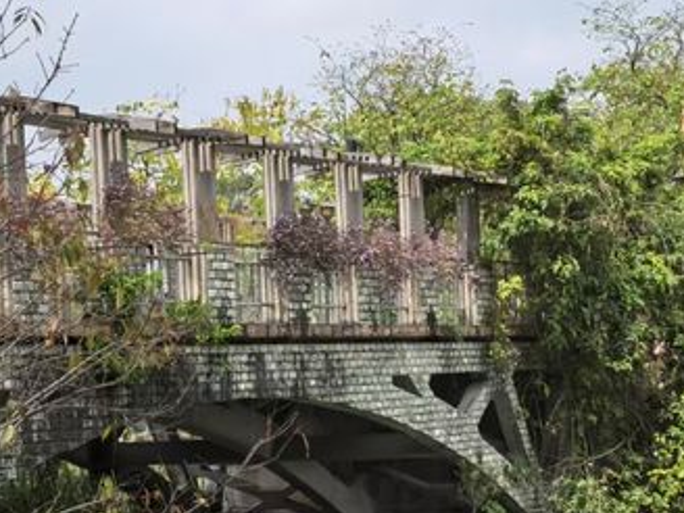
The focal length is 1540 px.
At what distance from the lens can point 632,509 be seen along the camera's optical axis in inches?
786

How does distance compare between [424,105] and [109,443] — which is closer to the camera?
[109,443]

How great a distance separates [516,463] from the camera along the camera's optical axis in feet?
65.3

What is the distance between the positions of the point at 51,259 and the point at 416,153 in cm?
1311

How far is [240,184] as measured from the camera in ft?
82.2

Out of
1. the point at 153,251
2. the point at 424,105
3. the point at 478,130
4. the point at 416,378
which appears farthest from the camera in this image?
the point at 424,105

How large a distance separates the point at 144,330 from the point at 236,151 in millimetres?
5055

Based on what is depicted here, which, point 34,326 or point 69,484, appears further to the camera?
point 69,484

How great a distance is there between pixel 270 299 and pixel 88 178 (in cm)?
275

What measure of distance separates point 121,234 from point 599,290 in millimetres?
8746

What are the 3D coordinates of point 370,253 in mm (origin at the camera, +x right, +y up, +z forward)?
(317, 34, 17406)

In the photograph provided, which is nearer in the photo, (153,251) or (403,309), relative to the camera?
(153,251)

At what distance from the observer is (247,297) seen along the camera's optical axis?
15925 mm

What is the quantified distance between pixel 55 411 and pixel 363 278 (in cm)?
552

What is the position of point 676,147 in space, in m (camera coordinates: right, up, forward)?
(4.70, 1.53, 21.74)

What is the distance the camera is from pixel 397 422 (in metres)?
17.8

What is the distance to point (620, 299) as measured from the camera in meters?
20.5

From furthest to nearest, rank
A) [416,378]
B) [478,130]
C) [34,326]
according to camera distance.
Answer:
[478,130] → [416,378] → [34,326]

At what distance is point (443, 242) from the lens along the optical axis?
19.3m

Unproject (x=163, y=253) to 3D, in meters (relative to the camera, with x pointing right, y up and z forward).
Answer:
(-1.65, 0.03, 14.33)

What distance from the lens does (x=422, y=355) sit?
18.4 metres

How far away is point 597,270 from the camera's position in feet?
66.8

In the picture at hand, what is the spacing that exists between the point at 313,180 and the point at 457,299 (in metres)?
7.67
